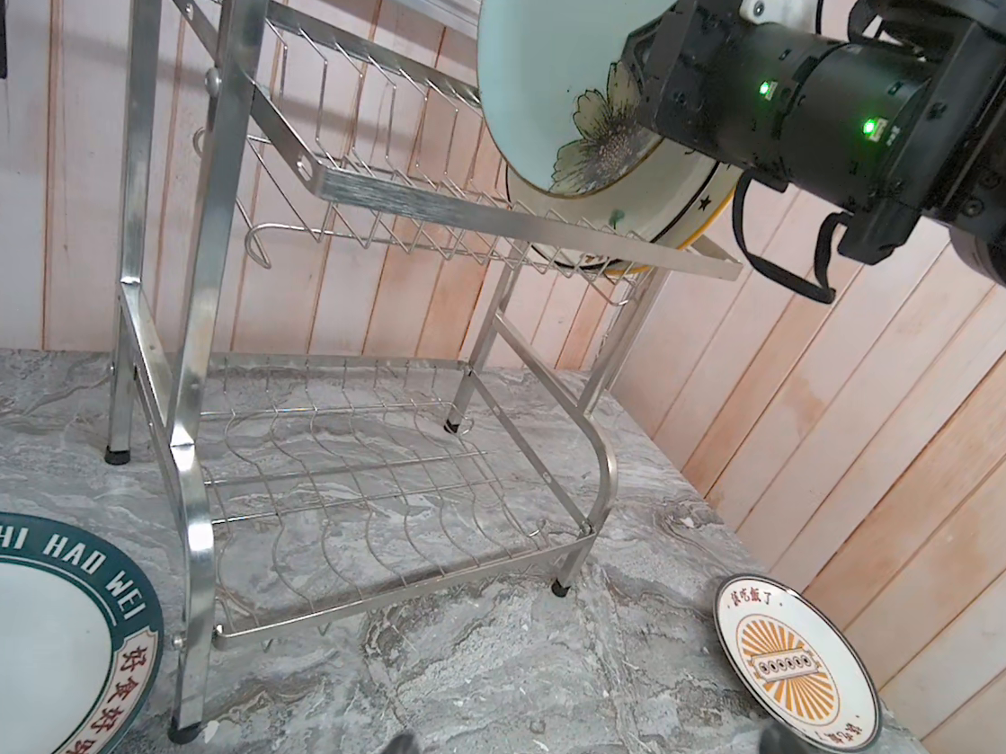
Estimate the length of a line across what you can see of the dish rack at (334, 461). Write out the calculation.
Real size: about 36.2 cm
Edge pixels: (119, 296), (643, 320)
Size in the image = sqrt((643 - 119)^2 + (320 - 296)^2) = 525 px
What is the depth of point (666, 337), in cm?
93.8
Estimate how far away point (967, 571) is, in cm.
67.3
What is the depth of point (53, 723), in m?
0.32
